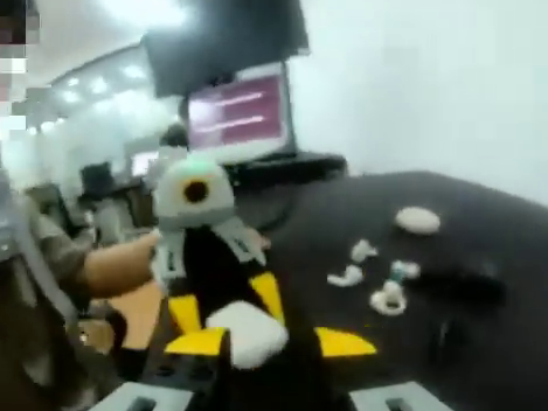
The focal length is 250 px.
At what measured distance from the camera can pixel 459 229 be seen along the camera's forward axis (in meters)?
0.27

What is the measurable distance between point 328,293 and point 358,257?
0.215 feet

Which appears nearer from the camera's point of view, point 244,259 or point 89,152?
point 244,259

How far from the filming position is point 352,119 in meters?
1.19

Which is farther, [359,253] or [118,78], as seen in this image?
[118,78]

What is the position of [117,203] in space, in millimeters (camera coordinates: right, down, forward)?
(-1581, -32, 2145)

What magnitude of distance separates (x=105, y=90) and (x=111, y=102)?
0.18 m

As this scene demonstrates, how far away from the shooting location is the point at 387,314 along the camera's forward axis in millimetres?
160

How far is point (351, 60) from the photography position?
1024 millimetres

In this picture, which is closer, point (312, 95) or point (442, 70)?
point (442, 70)

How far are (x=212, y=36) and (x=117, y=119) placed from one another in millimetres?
2263

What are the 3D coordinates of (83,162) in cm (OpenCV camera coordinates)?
(-223.2, -52.8, 224.7)

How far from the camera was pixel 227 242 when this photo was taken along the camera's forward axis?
0.23 metres

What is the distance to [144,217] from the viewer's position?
2.21m

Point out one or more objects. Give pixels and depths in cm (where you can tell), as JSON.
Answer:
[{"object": "earphones", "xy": [353, 274], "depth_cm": 21.0}, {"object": "tabletop", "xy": [528, 285]}, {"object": "white case", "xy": [243, 332], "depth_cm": 14.2}]

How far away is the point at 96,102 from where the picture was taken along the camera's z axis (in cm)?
213.8

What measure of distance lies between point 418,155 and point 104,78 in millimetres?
3086

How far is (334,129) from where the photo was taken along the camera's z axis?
1437 mm
